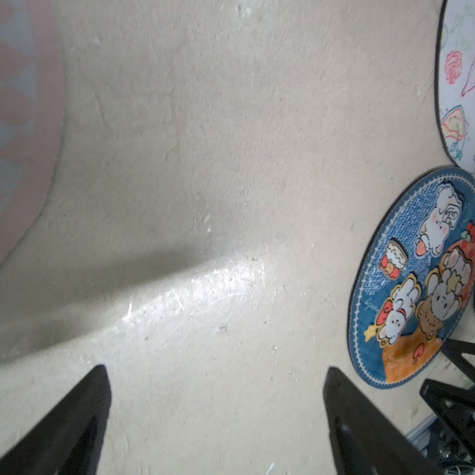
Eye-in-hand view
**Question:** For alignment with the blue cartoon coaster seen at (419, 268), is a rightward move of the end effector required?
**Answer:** yes

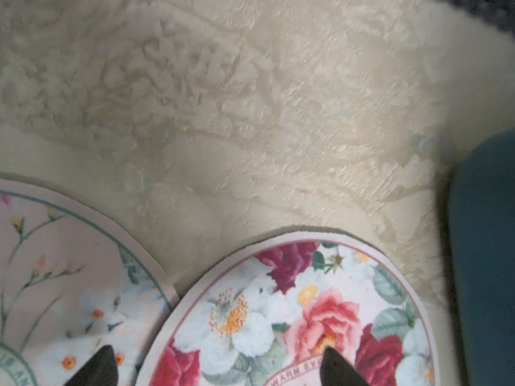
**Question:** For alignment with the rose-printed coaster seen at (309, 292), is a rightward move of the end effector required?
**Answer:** yes

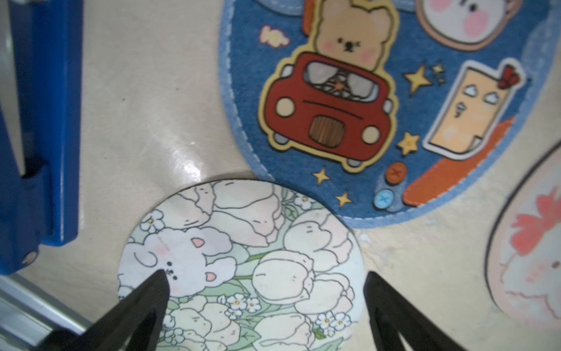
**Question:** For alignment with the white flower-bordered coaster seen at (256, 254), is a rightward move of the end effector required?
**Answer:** no

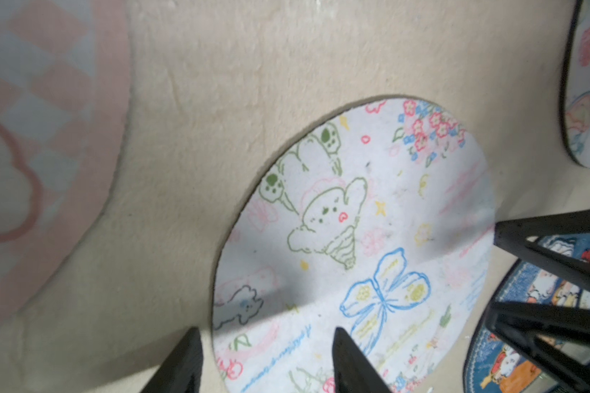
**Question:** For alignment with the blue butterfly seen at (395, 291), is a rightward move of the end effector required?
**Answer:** yes

